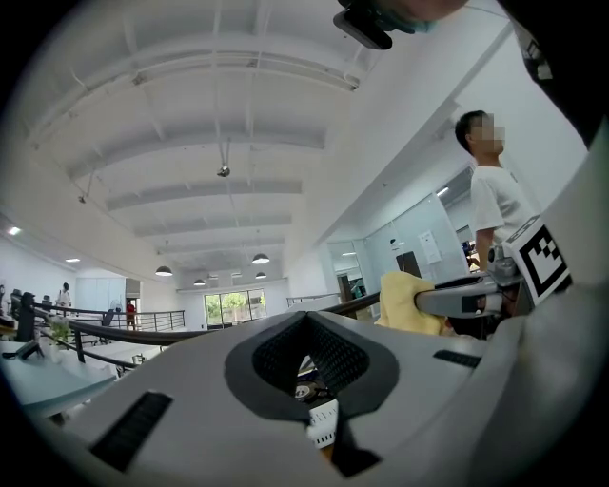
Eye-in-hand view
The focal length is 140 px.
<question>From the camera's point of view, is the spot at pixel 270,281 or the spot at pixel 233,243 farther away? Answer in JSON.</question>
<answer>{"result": "spot at pixel 270,281"}</answer>
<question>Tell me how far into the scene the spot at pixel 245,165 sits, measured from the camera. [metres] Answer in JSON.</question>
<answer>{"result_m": 2.63}</answer>
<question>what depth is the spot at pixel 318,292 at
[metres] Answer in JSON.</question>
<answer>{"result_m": 4.00}</answer>
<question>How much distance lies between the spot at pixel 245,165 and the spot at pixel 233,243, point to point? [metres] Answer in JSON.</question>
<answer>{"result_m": 3.39}</answer>
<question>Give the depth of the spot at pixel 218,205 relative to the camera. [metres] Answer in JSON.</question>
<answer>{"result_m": 3.53}</answer>
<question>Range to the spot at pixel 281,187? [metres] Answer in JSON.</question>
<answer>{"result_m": 3.50}</answer>
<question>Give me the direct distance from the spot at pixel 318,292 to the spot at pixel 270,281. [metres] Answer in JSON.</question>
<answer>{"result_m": 3.19}</answer>
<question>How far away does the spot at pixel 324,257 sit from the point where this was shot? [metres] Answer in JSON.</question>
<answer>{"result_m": 3.83}</answer>
